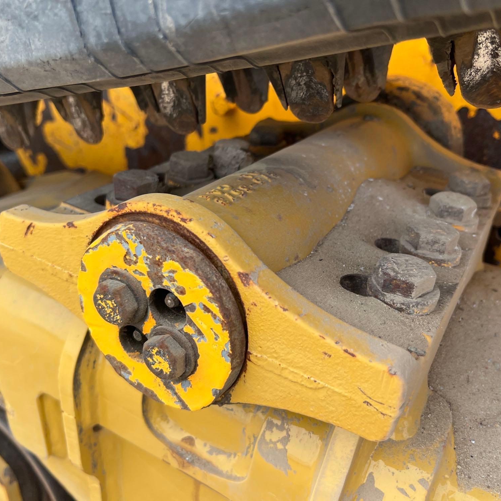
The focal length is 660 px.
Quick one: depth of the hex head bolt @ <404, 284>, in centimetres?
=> 43.3 cm
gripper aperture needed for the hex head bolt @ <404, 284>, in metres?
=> 0.046 m
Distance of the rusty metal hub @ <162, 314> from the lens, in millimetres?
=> 419 mm
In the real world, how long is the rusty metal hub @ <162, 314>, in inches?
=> 4.8 in
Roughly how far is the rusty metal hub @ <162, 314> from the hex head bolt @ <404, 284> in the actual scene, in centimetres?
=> 15.7 cm
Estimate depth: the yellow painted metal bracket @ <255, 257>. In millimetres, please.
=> 407 mm
